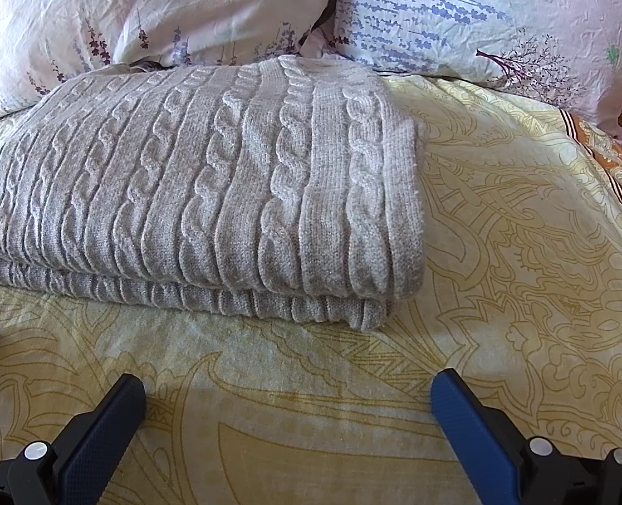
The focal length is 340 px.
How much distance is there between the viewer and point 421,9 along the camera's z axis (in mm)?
270

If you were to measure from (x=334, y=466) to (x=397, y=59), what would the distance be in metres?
0.367

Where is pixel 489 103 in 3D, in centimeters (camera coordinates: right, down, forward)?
(18.3, -15.4, 29.4)

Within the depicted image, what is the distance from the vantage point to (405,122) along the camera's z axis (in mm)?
130

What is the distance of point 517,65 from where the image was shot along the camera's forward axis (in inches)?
10.98

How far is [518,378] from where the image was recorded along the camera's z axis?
0.114 meters

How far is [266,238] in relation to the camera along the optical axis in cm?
10.7

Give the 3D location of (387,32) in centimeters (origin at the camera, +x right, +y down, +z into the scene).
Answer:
(8.2, -23.1, 30.0)

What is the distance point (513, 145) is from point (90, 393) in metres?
0.329

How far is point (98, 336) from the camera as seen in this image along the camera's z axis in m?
0.118

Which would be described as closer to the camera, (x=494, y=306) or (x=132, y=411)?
(x=132, y=411)

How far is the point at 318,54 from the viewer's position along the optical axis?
13.26 inches

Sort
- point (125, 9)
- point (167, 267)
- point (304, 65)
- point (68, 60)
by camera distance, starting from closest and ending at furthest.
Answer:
point (167, 267), point (304, 65), point (125, 9), point (68, 60)

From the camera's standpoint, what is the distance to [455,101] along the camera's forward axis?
292 mm

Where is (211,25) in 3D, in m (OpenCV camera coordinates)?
(-0.093, -0.229, 0.278)

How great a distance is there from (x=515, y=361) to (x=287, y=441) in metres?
0.097

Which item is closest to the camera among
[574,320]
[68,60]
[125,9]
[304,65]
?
[574,320]

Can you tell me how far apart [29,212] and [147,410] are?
0.334ft

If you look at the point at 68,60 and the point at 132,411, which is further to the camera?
the point at 68,60

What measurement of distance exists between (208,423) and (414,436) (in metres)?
0.070

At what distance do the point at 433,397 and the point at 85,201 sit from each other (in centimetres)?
14.9

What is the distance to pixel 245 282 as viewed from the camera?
111 mm

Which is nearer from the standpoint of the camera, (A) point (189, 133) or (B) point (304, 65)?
(A) point (189, 133)
